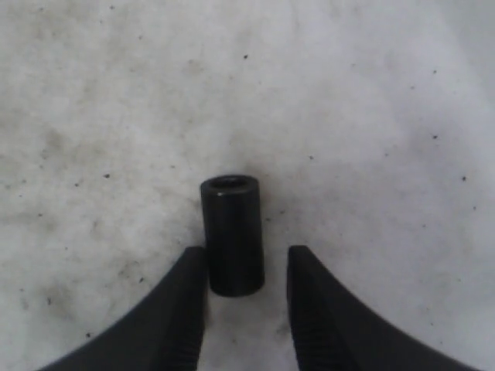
The black sleeve: how wide, in centimetres? Format: JSON Answer: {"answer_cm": 1.7}
I'm curious how long the black sleeve is. Give it in centimetres. Format: JSON Answer: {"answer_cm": 3.7}
Guess how far the black sleeve is from the lens. Give it in centimetres. Format: JSON Answer: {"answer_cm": 11.0}
